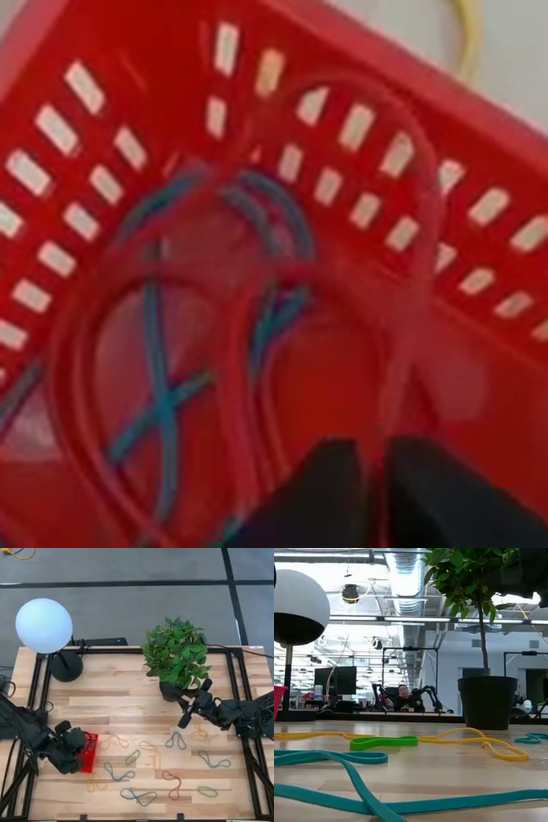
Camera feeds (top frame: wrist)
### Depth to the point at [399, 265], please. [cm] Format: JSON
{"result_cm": 18.2}

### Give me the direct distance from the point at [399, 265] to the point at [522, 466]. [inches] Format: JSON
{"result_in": 1.6}

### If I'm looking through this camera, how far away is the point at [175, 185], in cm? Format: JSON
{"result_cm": 18.4}

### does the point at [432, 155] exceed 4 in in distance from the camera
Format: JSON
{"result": true}

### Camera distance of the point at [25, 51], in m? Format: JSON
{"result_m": 0.133}

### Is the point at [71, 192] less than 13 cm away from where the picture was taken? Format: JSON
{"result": false}

